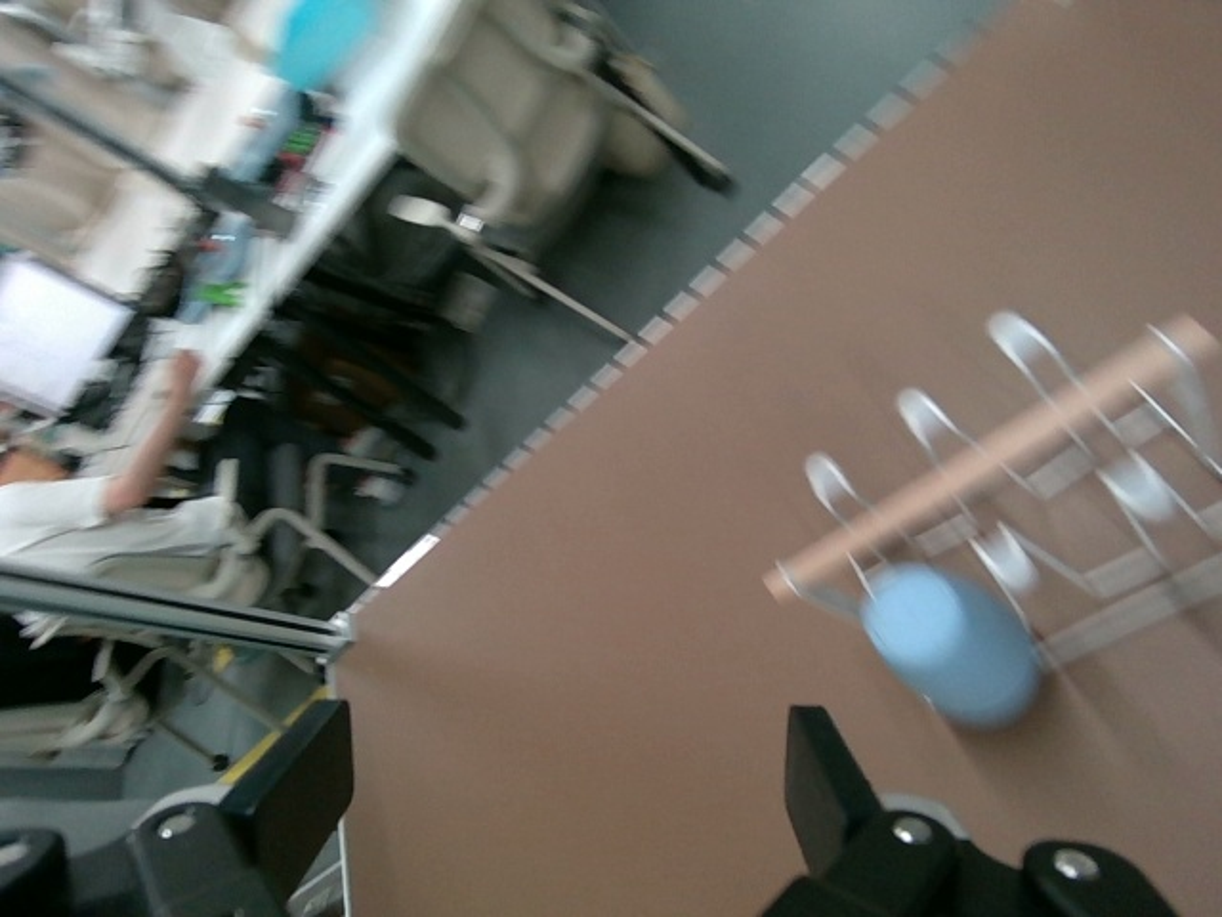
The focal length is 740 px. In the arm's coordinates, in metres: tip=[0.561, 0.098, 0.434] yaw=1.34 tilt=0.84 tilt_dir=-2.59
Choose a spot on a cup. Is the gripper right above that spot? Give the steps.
Cup: pixel (949, 644)
Spot straight below the gripper: (1026, 794)
Gap right in the picture ≈ 0.012 m, ignoring height (the point only appears left of the landing spot because of the viewpoint)
Gap up in the picture ≈ 0.068 m
Picture right, in the arm's axes = (cos(yaw), sin(yaw)) = (cos(1.34), sin(1.34)) = (0.229, 0.973)
Picture up, in the arm's axes = (-sin(yaw), cos(yaw)) = (-0.973, 0.229)
Move = gap right · picture right + gap up · picture up = 0.012 · (0.229, 0.973) + 0.068 · (-0.973, 0.229) = (-0.063, 0.027) m
Target = tip + move = (0.561, 0.098) + (-0.063, 0.027) = (0.498, 0.125) m
Distance to move = √((-0.063)² + 0.027²) = 0.069 m
Lined up (within 0.02 m)? 0.069 ≥ 0.02, so no
